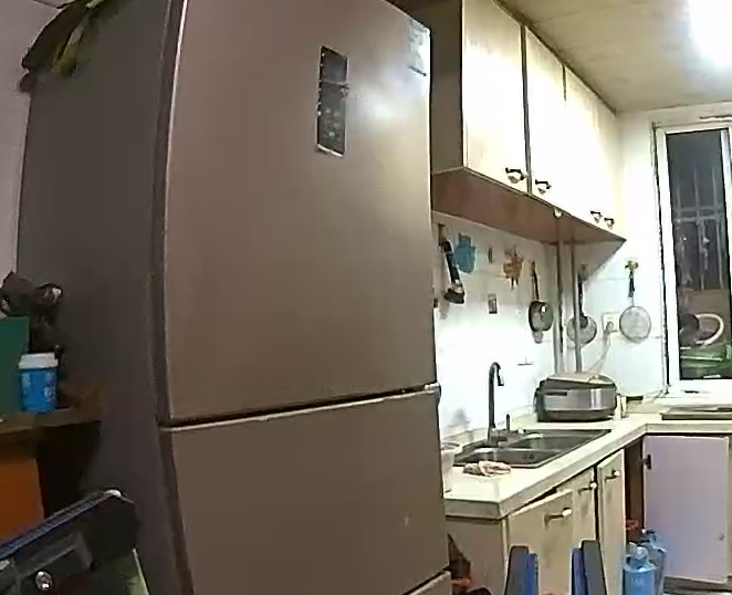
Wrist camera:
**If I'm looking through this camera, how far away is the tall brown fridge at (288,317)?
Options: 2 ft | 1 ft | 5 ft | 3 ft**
3 ft

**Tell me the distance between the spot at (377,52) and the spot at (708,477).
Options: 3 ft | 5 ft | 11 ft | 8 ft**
8 ft

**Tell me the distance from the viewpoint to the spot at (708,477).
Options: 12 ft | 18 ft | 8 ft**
8 ft

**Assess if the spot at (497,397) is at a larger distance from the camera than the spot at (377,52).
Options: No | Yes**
Yes

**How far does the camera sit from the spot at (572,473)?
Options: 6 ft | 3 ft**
6 ft

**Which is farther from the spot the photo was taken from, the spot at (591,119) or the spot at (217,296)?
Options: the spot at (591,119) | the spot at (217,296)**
the spot at (591,119)

